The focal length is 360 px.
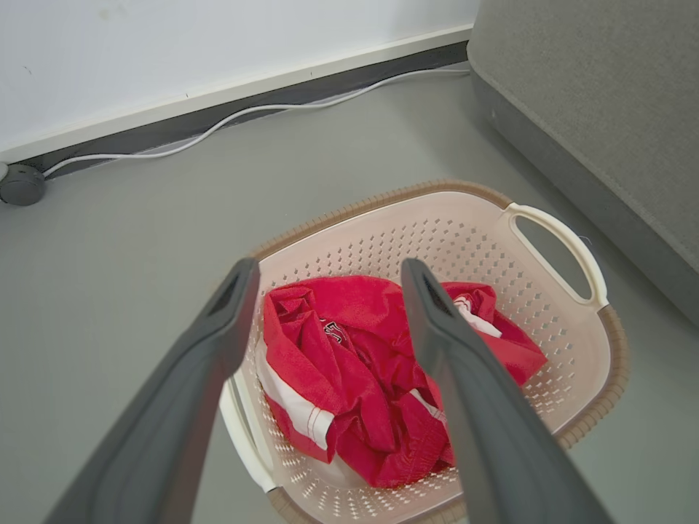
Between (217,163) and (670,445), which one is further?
(217,163)

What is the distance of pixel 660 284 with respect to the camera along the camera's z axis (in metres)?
0.40

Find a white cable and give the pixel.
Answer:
(260, 108)

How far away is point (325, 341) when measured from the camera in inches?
12.51

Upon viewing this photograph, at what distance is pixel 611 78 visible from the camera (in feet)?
1.13

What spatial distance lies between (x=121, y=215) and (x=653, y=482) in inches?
25.56

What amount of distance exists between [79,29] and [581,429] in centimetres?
60.1

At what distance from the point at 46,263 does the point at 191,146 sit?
250mm

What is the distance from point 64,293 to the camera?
385 mm

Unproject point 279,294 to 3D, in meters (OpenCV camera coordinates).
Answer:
(-0.062, 0.029, 0.313)

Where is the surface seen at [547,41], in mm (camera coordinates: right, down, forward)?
(215, -239, 385)

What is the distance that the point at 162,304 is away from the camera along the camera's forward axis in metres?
0.39

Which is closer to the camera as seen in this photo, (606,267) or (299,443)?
(299,443)

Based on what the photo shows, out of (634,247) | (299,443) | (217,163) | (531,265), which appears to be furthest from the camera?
(217,163)

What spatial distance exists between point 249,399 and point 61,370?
0.861ft

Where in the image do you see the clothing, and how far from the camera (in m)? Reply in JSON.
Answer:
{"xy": [354, 364], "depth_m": 0.318}

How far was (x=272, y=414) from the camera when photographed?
0.28m

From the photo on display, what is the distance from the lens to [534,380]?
0.33 metres

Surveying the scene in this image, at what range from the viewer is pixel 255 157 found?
50.9cm

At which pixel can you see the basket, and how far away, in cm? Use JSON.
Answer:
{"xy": [551, 343], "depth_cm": 32.0}
